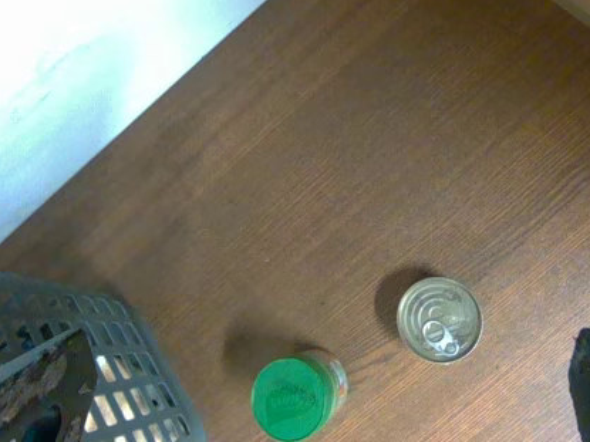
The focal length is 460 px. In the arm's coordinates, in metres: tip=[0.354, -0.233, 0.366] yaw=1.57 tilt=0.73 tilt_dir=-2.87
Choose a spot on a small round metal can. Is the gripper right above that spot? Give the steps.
Small round metal can: pixel (440, 314)
Spot straight below the gripper: (424, 320)
Gap right in the image ~ 0.015 m
Gap up in the image ~ 0.005 m
Image right, in the arm's axes = (cos(yaw), sin(yaw)) = (cos(1.57), sin(1.57)) = (0.001, 1.000)
Image up, in the arm's axes = (-sin(yaw), cos(yaw)) = (-1.000, 0.001)
Move = gap right * image right + gap up * image up = 0.015 * (0.001, 1.000) + 0.005 * (-1.000, 0.001) = (-0.005, 0.015) m
Goal = tip + move = (0.354, -0.233) + (-0.005, 0.015) = (0.349, -0.218) m
Length of the move = sqrt((-0.005)**2 + 0.015**2) = 0.016 m
Lined up (within 0.02 m)? 0.016 < 0.02, so yes
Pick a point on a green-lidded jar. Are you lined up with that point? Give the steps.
Green-lidded jar: pixel (300, 391)
Spot straight below the gripper: (424, 320)
Gap right in the image ~ -0.099 m
Gap up in the image ~ -0.056 m
Image right, in the arm's axes = (cos(yaw), sin(yaw)) = (cos(1.57), sin(1.57)) = (0.001, 1.000)
Image up, in the arm's axes = (-sin(yaw), cos(yaw)) = (-1.000, 0.001)
Move = gap right * image right + gap up * image up = -0.099 * (0.001, 1.000) + (-0.056) * (-1.000, 0.001) = (0.056, -0.099) m
Goal = tip + move = (0.354, -0.233) + (0.056, -0.099) = (0.410, -0.332) m
Length of the move = sqrt(0.056**2 + (-0.099)**2) = 0.114 m
Lined up (within 0.02 m)? 0.114 >= 0.02, so no
